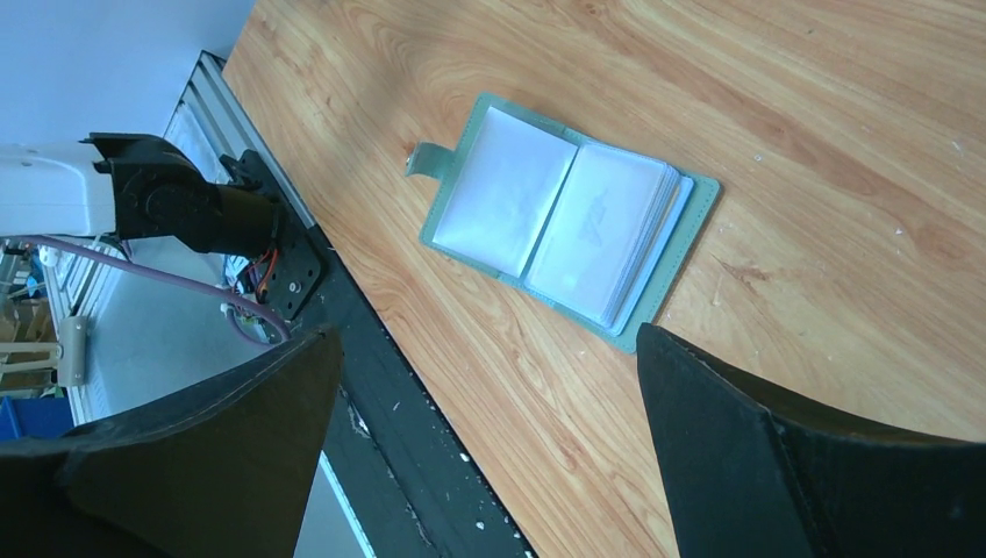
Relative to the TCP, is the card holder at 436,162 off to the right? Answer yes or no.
no

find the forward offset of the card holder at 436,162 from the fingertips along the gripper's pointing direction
18.2 cm ahead.

